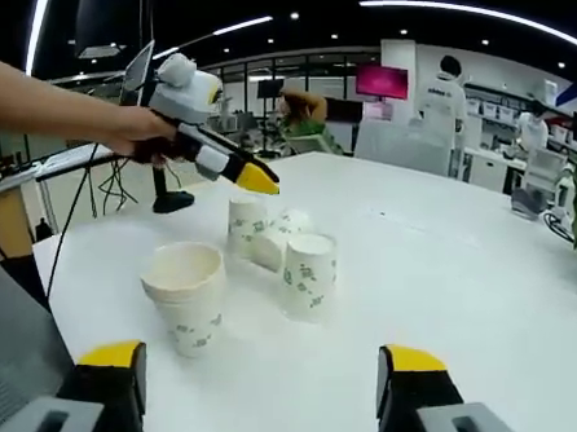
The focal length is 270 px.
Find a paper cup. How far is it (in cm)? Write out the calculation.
Position in the image: (291, 223)
Opposite edges: (258, 264), (299, 211)
Size in pixels = √((299 − 258)² + (264 − 211)²) = 67 px
Real size ≈ 9.8 cm
Depth = focal length × real size / size in pixels = 270 × 9.8 / 67 = 39.5 cm
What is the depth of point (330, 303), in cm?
30.3
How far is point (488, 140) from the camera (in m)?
3.309
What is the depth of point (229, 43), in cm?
497.1
